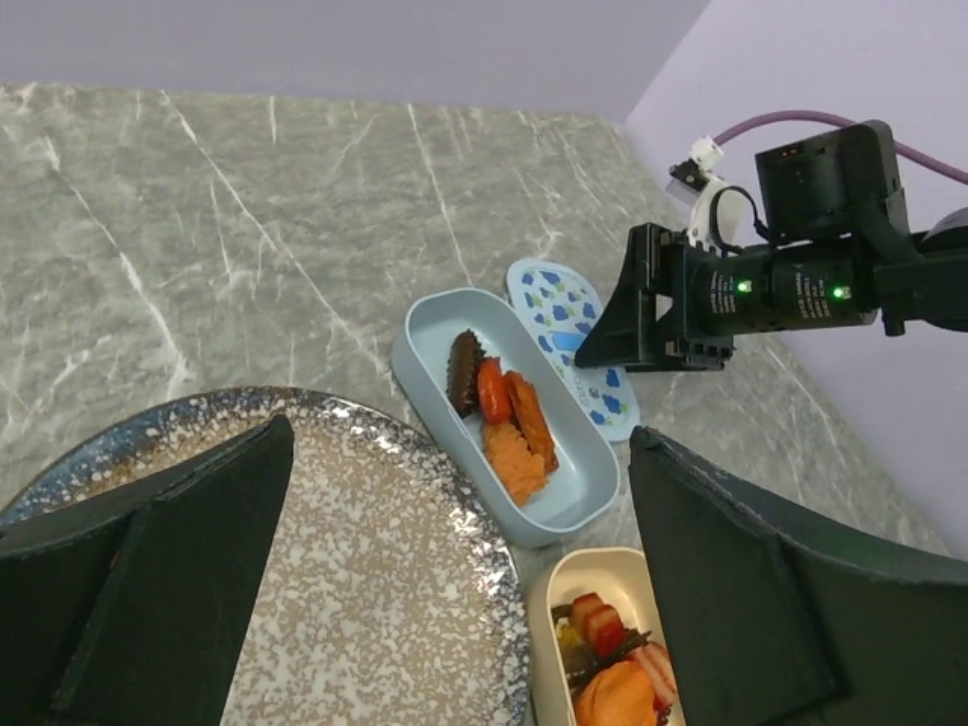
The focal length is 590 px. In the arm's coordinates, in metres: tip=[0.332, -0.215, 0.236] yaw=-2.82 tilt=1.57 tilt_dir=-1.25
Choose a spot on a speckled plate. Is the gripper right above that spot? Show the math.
Speckled plate: at (387, 616)
Spot straight below the gripper: (291, 640)
Gap right in the image ≈ 0.048 m
Gap up in the image ≈ 0.019 m
Image right, in the arm's axes = (cos(yaw), sin(yaw)) = (cos(-2.82), sin(-2.82)) = (-0.949, -0.316)
Image up, in the arm's axes = (-sin(yaw), cos(yaw)) = (0.316, -0.949)
Move = gap right × image right + gap up × image up = 0.048 × (-0.949, -0.316) + 0.019 × (0.316, -0.949) = (-0.040, -0.033) m
Goal = tip + move = (0.332, -0.215) + (-0.040, -0.033) = (0.292, -0.248) m
Length of the move = √((-0.040)² + (-0.033)²) = 0.052 m
Lined up (within 0.02 m)? 0.052 ≥ 0.02, so no
